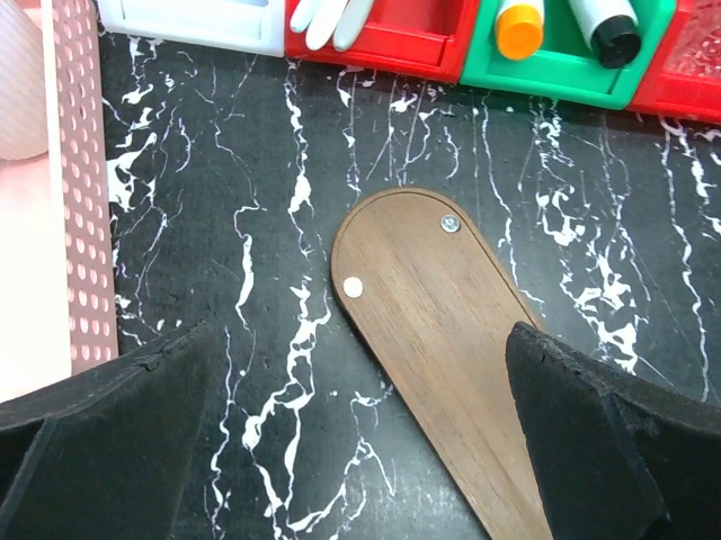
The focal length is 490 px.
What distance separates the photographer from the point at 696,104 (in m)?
0.334

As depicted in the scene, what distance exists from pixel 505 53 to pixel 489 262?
0.133m

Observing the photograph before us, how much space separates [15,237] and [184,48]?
17.4 centimetres

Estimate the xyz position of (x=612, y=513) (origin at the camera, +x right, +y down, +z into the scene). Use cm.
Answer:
(4.5, 4.4, 8.5)

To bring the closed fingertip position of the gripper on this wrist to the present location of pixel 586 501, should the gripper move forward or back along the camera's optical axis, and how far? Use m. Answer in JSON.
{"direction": "back", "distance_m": 0.054}

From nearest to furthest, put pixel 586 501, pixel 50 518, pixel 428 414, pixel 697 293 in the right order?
pixel 50 518
pixel 586 501
pixel 428 414
pixel 697 293

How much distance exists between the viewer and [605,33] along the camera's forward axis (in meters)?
0.308

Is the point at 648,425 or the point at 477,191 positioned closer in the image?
the point at 648,425

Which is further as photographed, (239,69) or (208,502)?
(239,69)

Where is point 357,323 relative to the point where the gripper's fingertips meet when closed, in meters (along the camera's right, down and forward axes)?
(-0.001, 0.014, 0.151)

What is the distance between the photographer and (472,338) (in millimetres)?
304

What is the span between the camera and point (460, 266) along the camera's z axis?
31.1 cm

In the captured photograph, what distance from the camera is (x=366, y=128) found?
352mm

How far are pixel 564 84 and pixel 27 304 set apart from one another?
0.384 meters

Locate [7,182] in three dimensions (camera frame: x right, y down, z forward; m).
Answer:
(-0.235, -0.058, 0.324)

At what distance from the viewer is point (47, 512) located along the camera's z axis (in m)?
0.072

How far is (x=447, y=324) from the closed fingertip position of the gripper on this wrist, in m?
0.165

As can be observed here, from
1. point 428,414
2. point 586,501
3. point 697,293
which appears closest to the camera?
point 586,501

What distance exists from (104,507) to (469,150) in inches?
12.71

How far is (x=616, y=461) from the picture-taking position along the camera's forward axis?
0.083m

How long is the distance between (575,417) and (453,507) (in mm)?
242

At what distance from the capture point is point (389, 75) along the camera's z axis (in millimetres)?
361

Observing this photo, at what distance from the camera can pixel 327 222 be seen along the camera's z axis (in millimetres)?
337

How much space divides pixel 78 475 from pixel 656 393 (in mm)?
102

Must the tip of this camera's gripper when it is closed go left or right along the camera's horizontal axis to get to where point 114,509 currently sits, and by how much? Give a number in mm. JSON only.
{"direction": "left", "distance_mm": 46}

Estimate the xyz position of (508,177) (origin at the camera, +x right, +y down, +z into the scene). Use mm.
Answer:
(108, -68, 353)

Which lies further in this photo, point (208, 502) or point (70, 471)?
point (208, 502)
